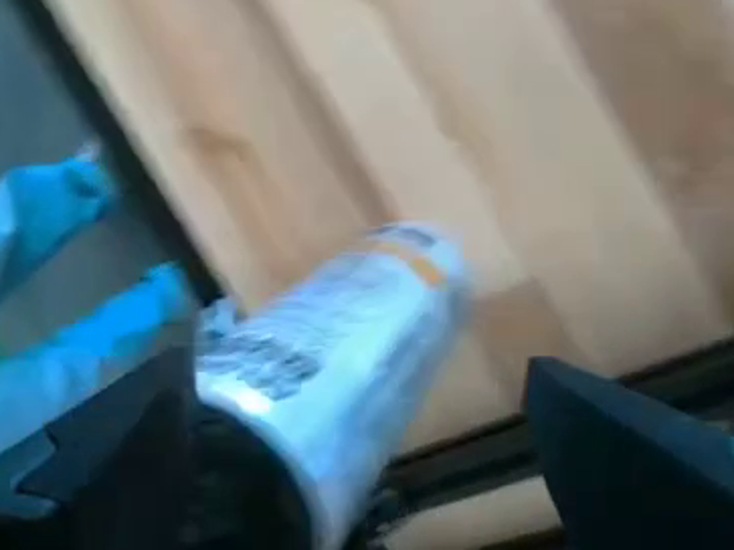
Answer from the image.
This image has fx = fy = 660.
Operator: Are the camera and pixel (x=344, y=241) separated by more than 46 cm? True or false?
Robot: False.
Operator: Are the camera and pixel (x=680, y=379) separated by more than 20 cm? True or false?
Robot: True.
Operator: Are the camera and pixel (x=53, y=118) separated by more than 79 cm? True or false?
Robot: True.
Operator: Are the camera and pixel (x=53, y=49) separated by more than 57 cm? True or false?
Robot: False.
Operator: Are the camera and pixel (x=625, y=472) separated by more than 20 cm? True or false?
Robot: False.
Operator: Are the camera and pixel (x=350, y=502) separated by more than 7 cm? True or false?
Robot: True.
